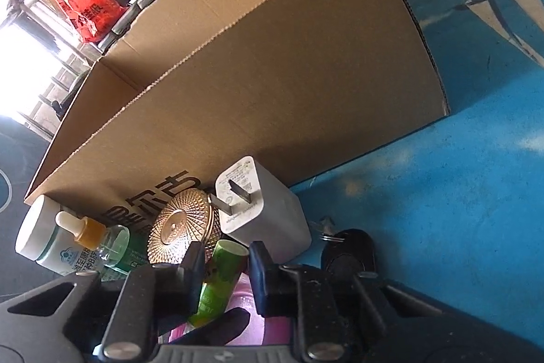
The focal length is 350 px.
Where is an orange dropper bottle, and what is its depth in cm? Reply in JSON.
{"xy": [85, 233], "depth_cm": 22.2}
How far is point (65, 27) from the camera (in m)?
1.811
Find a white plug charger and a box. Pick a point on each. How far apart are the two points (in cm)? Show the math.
White plug charger: pixel (260, 209), depth ≈ 16.6 cm
Box: pixel (265, 70), depth ≈ 15.6 cm
Offset across the image ≈ 6.6 cm
Depth offset = 16.6 - 15.6 = 1.0 cm
Total distance = √(offset across the image² + depth offset²) = √(6.6² + 1.0²) = 6.7 cm
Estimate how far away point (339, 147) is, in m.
0.194
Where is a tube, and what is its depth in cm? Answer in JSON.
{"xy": [219, 279], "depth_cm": 13.3}
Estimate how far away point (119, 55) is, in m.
0.406
